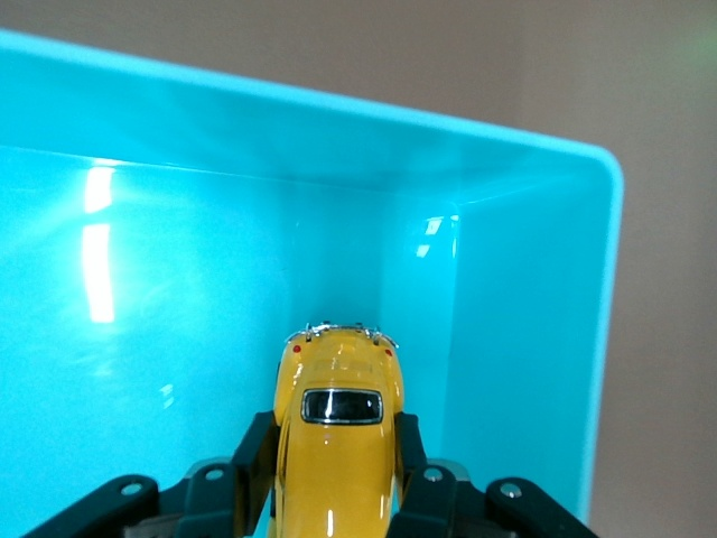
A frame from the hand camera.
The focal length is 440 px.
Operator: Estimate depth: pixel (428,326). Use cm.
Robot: Approx. 23.2cm.
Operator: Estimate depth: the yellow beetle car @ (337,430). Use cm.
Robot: Approx. 13.8cm.
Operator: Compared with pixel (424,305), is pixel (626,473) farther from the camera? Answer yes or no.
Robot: Yes.
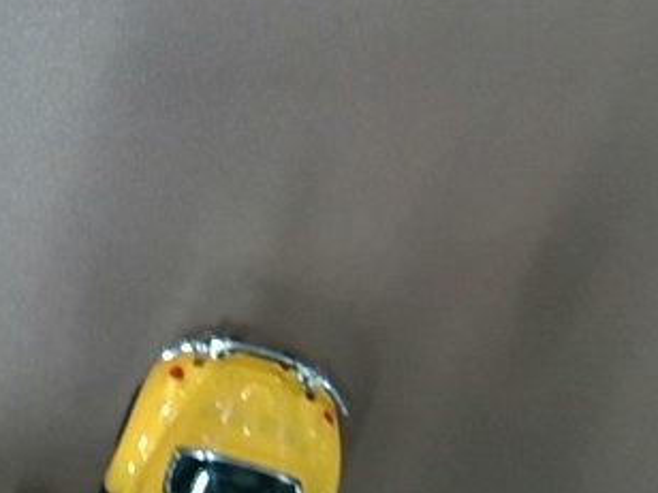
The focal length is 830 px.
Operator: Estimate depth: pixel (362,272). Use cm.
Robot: Approx. 17.5cm.
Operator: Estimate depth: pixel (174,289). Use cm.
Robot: Approx. 16.9cm.
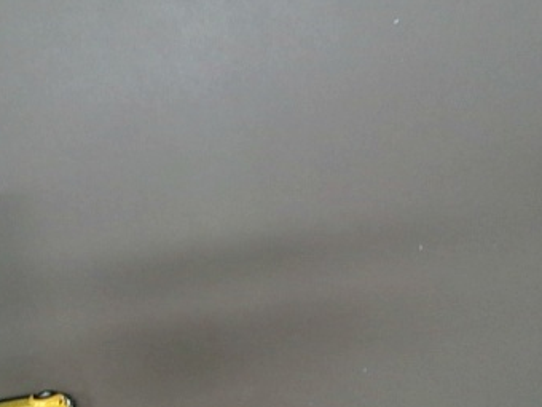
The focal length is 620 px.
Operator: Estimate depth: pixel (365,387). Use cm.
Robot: Approx. 57.5cm.
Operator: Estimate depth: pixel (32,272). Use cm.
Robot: Approx. 52.0cm.
